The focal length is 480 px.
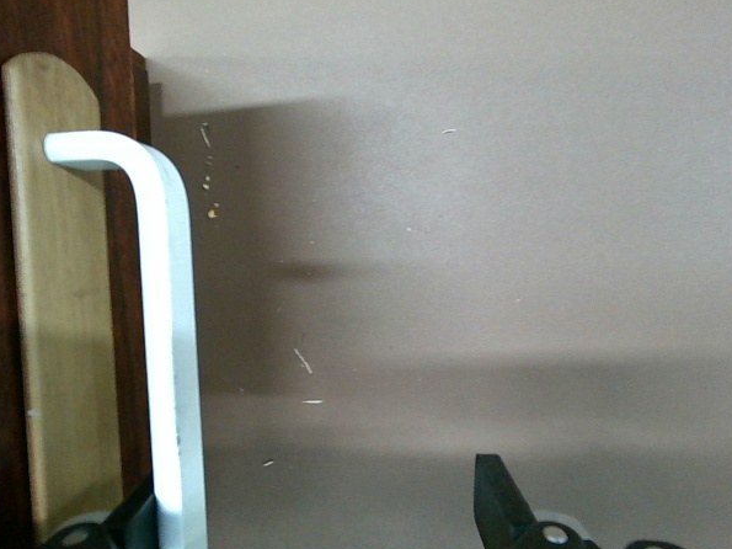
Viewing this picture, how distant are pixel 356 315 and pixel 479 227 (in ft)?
0.270

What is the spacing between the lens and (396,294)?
10.31 inches

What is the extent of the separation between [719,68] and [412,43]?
14.9 centimetres

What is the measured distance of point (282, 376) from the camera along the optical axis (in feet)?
0.902

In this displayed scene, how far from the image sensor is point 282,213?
27.2 cm

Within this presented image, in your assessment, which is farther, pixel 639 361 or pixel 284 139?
pixel 284 139

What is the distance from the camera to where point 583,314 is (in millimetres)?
245

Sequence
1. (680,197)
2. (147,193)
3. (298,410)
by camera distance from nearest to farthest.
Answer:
(147,193) < (680,197) < (298,410)

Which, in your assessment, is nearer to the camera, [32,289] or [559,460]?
[32,289]

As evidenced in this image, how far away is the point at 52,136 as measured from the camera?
0.125m

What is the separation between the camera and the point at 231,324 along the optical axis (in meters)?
0.279

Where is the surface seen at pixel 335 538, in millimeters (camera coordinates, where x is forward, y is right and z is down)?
(272, -18, 154)

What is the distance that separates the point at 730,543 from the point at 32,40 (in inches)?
13.92

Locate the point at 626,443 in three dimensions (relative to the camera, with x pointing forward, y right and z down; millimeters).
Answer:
(243, 135, 88)

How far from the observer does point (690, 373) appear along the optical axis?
0.237 m

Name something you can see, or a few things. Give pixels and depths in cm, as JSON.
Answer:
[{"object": "handle bar", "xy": [171, 355], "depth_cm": 11.6}]

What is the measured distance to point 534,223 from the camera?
248mm

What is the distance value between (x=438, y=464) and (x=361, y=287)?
0.107 metres
